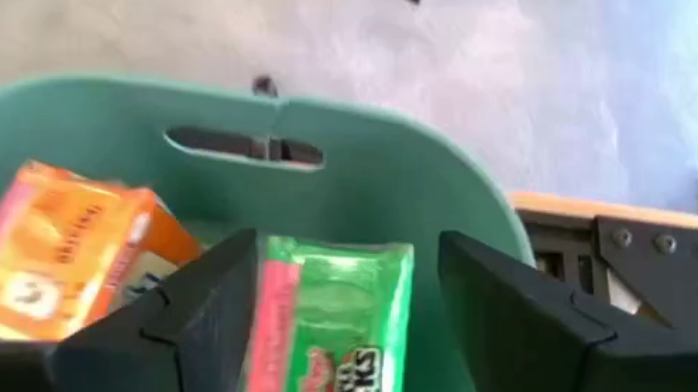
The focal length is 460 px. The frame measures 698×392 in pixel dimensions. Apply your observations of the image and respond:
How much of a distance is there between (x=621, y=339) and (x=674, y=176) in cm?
139.2

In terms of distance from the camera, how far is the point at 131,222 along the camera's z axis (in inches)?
4.78

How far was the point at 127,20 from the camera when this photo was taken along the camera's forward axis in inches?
50.46

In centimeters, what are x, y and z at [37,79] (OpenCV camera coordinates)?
(-10.2, -3.8, 13.9)

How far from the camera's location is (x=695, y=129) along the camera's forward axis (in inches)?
49.84

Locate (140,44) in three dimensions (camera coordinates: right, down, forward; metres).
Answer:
(-0.604, -0.438, 1.254)

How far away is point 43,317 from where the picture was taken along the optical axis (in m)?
0.11

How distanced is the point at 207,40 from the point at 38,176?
1269 mm

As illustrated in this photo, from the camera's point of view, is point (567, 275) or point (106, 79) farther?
point (567, 275)

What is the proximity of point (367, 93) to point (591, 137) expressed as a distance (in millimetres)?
593

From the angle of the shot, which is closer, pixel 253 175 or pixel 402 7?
pixel 253 175

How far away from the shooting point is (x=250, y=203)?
20.6 cm

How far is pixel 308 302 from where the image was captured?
112 mm

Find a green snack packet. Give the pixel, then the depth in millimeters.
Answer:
[333,346], 108 millimeters

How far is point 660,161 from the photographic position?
1.23 metres

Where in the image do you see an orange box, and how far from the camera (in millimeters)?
[44, 267], 111 millimeters

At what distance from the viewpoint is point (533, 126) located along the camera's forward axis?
1.24 meters

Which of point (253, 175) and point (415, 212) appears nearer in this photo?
point (415, 212)

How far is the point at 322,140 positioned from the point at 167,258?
0.218 feet
